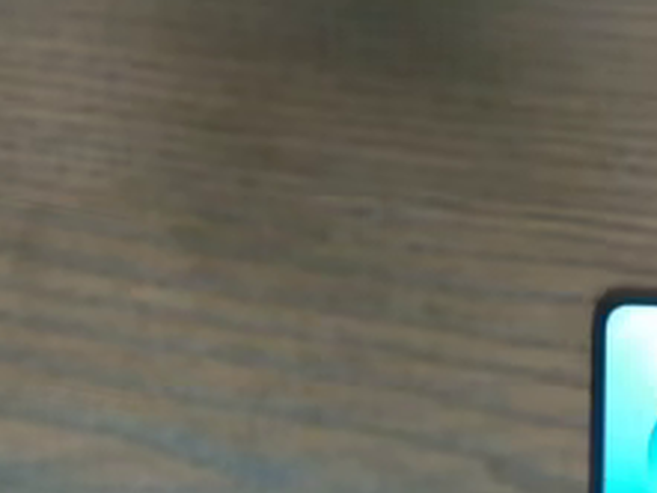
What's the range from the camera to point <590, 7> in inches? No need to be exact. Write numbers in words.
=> thirteen inches
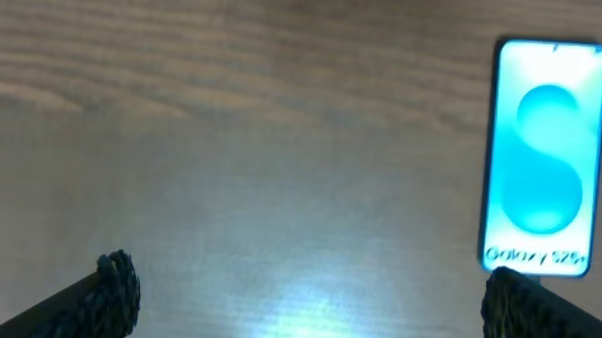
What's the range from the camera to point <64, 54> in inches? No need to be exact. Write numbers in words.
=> eleven inches
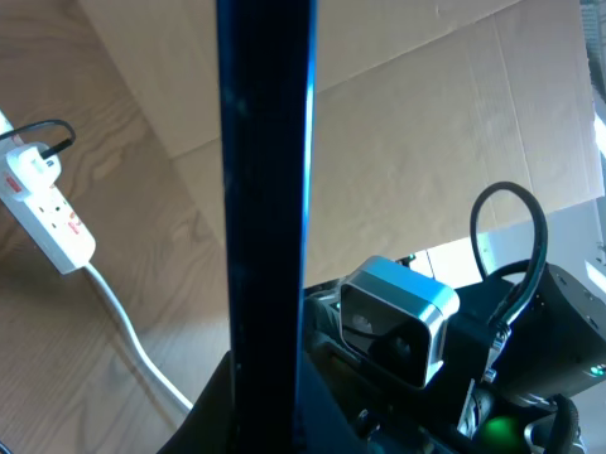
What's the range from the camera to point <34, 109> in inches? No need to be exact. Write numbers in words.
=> twenty-one inches
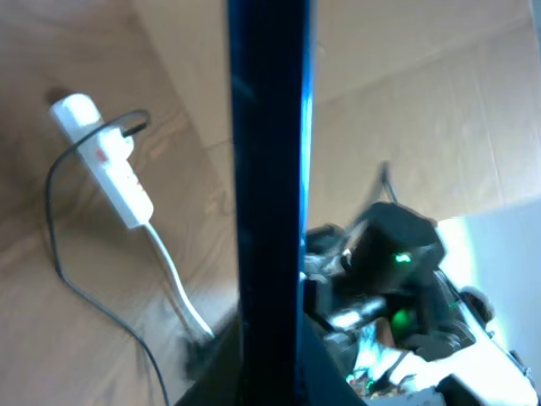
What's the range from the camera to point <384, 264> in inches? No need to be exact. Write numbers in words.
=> twelve inches
